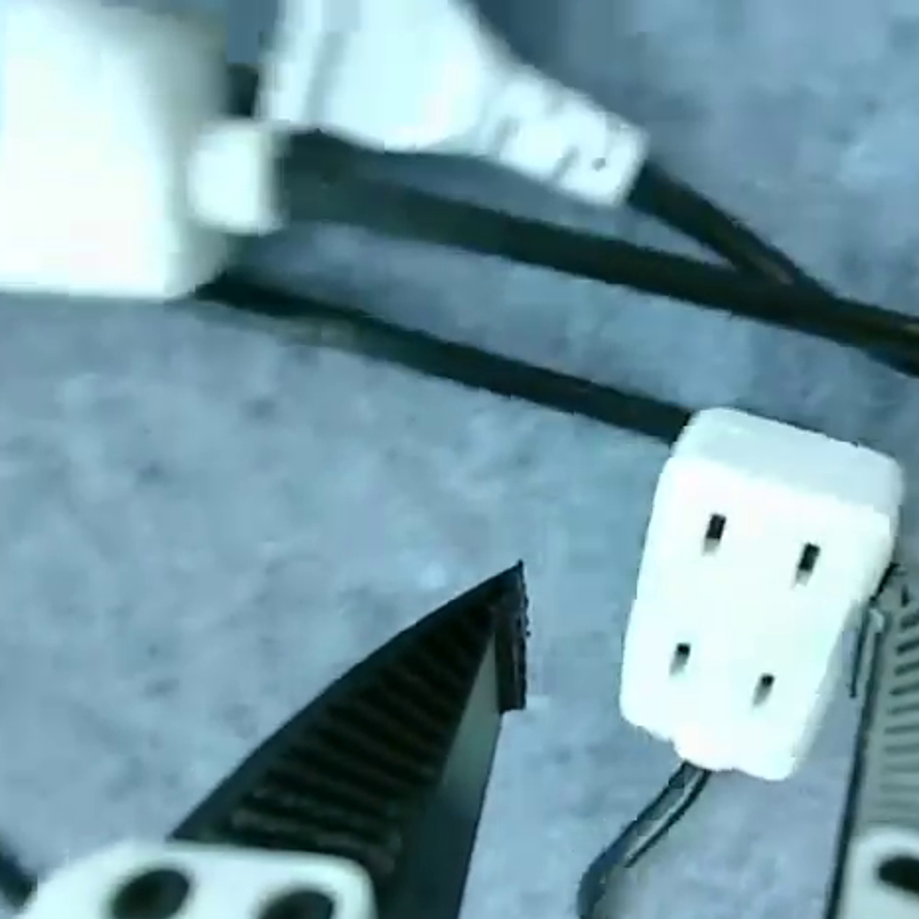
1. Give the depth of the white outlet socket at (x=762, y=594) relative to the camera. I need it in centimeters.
12 cm.
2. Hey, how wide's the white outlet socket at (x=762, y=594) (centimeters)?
3 cm.
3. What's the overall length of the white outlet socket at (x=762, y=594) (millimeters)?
52 mm.
